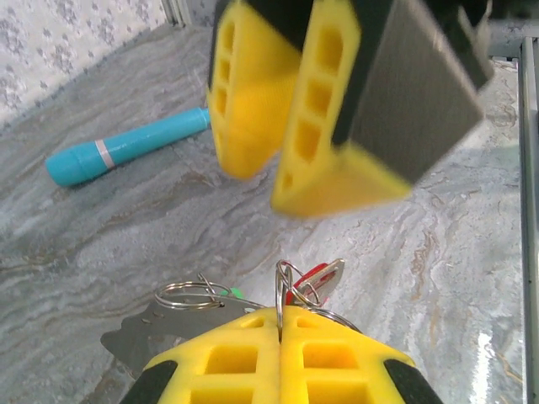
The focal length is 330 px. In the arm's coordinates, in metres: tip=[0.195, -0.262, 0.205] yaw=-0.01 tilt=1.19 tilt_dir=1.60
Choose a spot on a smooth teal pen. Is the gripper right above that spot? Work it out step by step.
Smooth teal pen: pixel (81, 163)
Spot straight below the gripper: below the picture
Offset right in the picture ~ -0.250 m
Offset up in the picture ~ 0.262 m
Picture right, in the arm's axes = (cos(yaw), sin(yaw)) = (cos(-0.01), sin(-0.01)) = (1.000, -0.010)
Picture up, in the arm's axes = (-sin(yaw), cos(yaw)) = (0.010, 1.000)
Move = offset right * picture right + offset up * picture up = -0.250 * (1.000, -0.010) + 0.262 * (0.010, 1.000) = (-0.247, 0.265) m
Target = tip + move = (0.195, -0.262) + (-0.247, 0.265) = (-0.052, 0.003) m
Length of the move = sqrt((-0.247)**2 + 0.265**2) = 0.362 m
Lined up (within 0.02 m)? 0.362 >= 0.02, so no
